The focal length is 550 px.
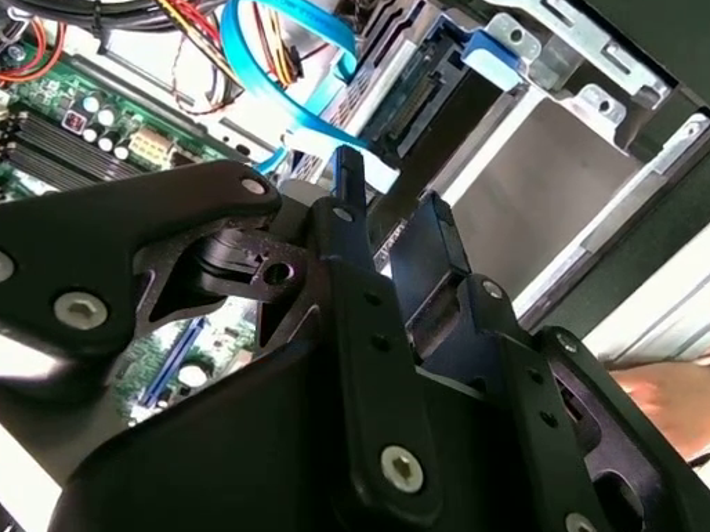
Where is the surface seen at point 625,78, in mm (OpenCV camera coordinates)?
(74, -51, 146)

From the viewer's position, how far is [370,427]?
0.07m

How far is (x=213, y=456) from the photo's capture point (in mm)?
65

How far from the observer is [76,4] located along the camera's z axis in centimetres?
22.4

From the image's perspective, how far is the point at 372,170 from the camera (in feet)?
0.52

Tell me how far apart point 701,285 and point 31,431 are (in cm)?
44.0

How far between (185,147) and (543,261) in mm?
207

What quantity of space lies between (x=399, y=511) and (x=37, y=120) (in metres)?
0.30

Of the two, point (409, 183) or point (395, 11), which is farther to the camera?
point (395, 11)

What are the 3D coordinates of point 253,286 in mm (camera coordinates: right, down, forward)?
(-21, 4, 112)

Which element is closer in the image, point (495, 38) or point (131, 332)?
point (131, 332)

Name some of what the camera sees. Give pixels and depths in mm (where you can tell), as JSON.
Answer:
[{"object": "disk", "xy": [446, 89], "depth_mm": 161}, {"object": "curved blue cable", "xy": [239, 39]}]

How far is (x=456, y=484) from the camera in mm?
76

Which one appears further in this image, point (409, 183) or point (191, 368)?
point (191, 368)

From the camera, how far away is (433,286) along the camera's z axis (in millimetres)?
130

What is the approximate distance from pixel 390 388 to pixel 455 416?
0.02m

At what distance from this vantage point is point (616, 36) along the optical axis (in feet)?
0.46

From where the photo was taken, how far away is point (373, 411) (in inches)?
2.82
